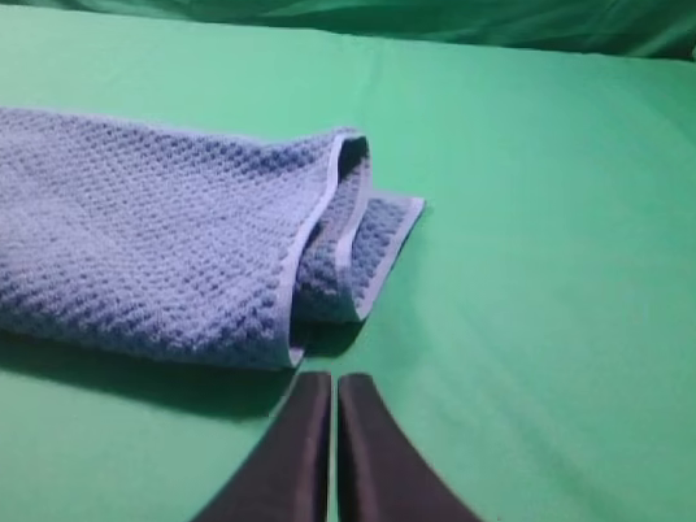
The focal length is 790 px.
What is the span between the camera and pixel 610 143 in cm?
59.8

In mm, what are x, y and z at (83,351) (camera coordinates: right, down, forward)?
(-127, 43, 374)

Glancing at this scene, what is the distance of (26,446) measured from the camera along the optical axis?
326 mm

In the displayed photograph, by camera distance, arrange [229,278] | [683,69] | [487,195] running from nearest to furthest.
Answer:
[229,278], [487,195], [683,69]

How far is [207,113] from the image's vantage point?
0.632 metres

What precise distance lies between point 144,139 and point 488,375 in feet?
0.880

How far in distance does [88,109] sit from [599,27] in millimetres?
513

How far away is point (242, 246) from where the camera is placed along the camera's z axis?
0.390 m

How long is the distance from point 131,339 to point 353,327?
0.113 metres

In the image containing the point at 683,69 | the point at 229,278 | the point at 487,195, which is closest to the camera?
the point at 229,278

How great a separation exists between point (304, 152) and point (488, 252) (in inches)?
4.97

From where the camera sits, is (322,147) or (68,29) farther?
(68,29)

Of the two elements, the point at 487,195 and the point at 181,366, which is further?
the point at 487,195

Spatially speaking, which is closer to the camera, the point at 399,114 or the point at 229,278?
the point at 229,278

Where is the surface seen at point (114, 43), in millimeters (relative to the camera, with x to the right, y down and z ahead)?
(-230, -215, 778)

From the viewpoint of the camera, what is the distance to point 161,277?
14.81 inches

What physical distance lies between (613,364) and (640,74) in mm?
415

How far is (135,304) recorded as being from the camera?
1.145 ft

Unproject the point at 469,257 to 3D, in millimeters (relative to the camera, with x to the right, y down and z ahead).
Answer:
(70, -2, 459)

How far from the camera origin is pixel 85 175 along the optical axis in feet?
1.548

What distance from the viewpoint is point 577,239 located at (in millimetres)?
482

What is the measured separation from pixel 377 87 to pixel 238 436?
418 millimetres

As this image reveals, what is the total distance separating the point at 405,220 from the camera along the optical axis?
47.7cm
